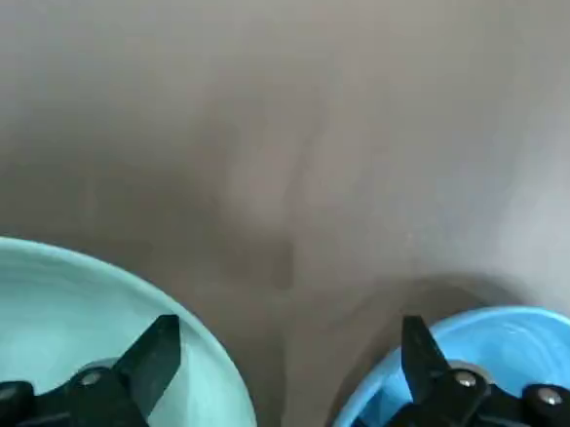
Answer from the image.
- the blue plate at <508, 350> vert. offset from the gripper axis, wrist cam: down 3.6 cm
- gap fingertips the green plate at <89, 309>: 7.8 cm
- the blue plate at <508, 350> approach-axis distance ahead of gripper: 4.2 cm
